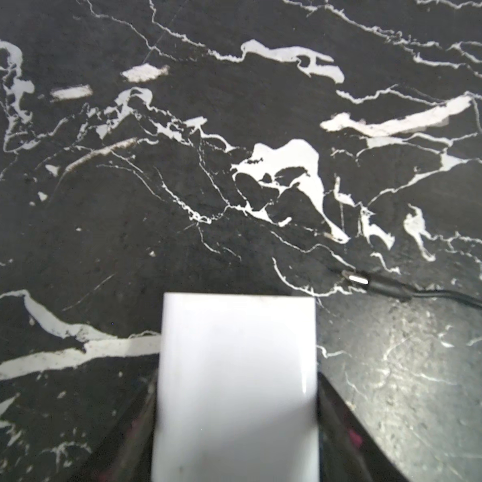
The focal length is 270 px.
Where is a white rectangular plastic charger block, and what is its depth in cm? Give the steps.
Position in the image: (237, 430)
Edges: (158, 387), (316, 387)
Apparent size = 316 - 158 = 158 px
Physical size: about 4.2 cm
Depth = focal length * physical size / apparent size = 270 * 4.2 / 158 = 7.2 cm
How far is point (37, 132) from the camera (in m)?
0.12
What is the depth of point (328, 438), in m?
0.08
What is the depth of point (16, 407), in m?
0.10
